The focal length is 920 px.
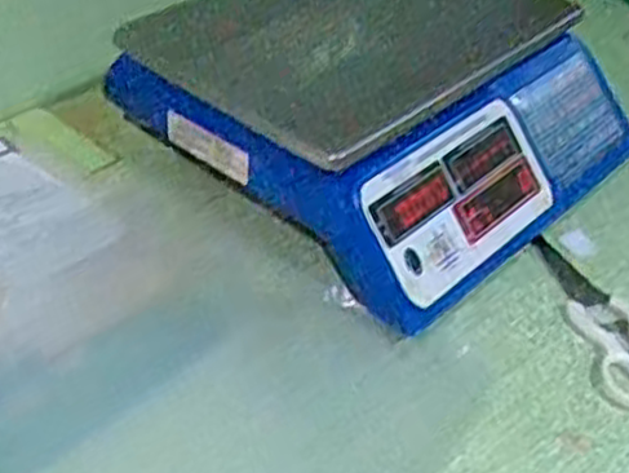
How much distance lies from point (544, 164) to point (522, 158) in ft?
0.094

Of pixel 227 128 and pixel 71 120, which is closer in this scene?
pixel 227 128

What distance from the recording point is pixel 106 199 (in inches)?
27.92

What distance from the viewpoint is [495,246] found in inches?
26.34

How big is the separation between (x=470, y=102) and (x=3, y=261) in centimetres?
35.6

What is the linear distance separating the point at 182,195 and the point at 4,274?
0.531 feet

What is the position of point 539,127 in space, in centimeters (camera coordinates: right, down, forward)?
(18.0, -8.7, 73.5)

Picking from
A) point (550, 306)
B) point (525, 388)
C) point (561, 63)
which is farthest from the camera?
point (561, 63)

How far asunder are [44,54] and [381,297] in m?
0.393

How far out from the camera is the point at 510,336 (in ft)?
2.118

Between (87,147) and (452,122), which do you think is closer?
(452,122)

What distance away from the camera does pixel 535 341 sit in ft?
2.109

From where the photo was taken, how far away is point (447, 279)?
0.629 meters

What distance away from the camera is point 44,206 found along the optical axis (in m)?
0.683

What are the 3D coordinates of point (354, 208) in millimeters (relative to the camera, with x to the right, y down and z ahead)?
(27, -19, 620)

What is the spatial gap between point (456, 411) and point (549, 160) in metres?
0.242

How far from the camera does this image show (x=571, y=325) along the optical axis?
2.152 ft

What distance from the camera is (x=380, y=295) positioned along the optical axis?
62.7 centimetres

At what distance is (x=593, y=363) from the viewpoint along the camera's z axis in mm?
627

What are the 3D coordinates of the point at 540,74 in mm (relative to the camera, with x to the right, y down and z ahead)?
(181, -129, 735)

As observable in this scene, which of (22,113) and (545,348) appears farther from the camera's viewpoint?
(22,113)

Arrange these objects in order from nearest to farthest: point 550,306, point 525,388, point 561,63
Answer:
point 525,388, point 550,306, point 561,63

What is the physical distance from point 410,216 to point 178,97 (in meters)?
0.195
